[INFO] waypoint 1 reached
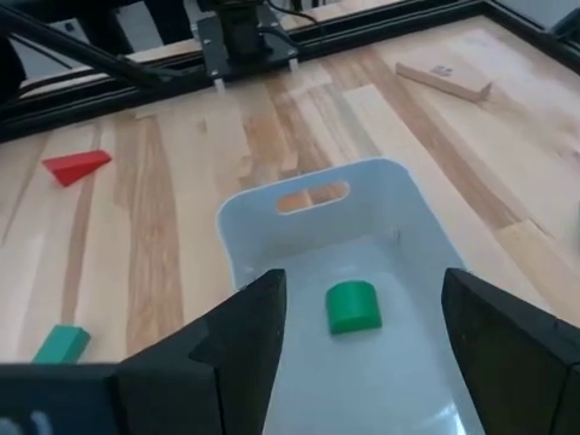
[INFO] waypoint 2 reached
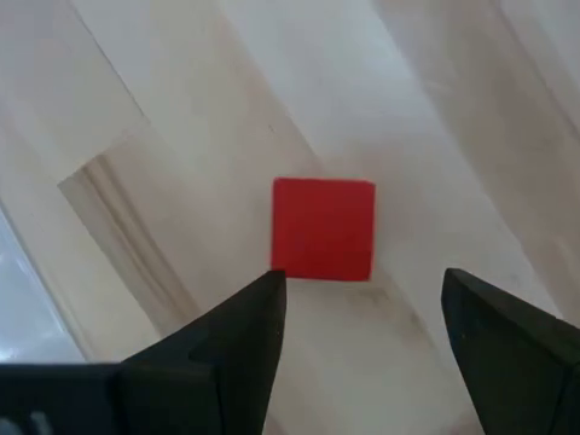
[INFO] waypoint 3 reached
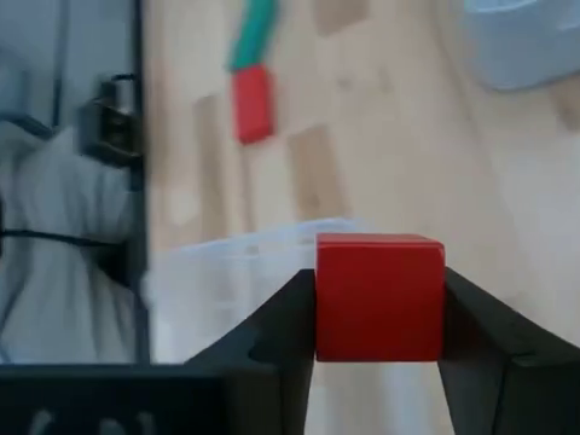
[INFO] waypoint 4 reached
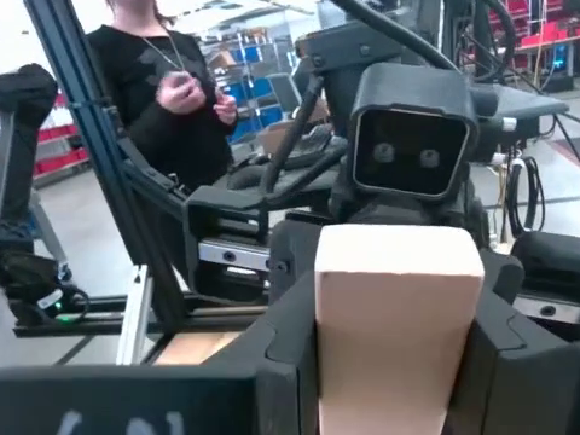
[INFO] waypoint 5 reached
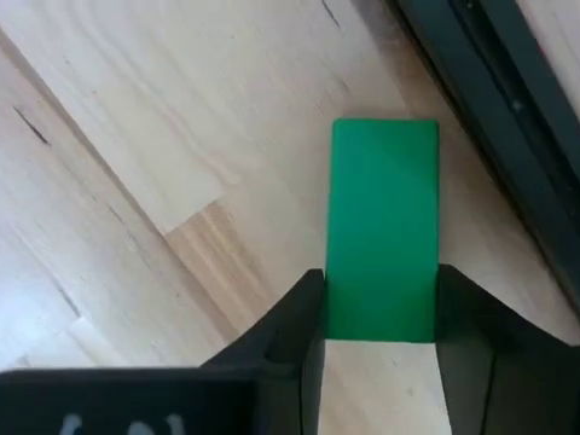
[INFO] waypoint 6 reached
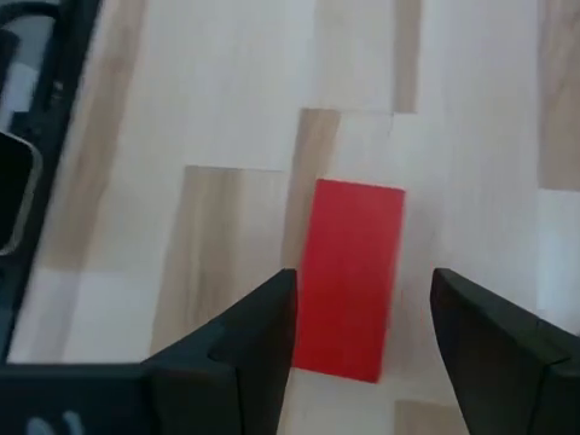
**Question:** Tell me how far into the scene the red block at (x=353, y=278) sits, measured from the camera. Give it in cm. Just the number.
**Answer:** 11.7

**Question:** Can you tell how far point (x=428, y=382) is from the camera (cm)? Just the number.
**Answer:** 11.5

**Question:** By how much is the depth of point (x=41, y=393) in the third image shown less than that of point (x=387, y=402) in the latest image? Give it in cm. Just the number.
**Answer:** 7.9

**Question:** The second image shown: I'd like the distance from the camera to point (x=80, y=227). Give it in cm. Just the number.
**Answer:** 15.7

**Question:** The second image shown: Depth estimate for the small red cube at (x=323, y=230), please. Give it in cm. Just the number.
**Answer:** 11.0

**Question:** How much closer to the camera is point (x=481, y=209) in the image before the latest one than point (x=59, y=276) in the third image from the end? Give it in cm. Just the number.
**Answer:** 54.4

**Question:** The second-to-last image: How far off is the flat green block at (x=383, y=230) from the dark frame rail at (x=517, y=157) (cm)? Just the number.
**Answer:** 3.6

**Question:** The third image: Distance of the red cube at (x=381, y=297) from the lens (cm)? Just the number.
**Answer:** 8.5

